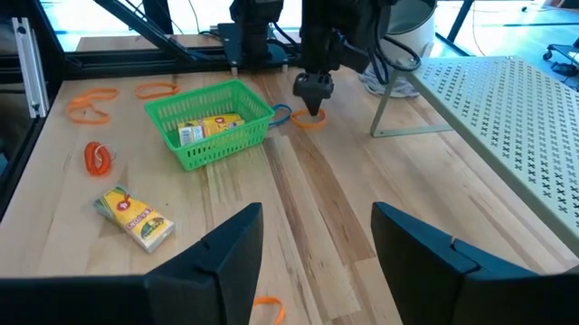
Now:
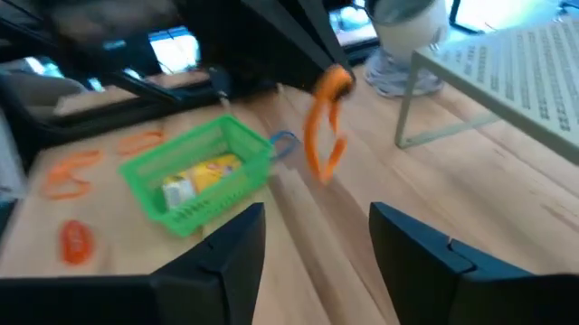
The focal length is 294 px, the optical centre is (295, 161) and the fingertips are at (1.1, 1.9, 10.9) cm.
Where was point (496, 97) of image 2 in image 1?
[452, 113]
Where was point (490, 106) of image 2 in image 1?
[448, 118]
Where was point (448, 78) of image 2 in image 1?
[420, 89]
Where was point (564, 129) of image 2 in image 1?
[493, 145]
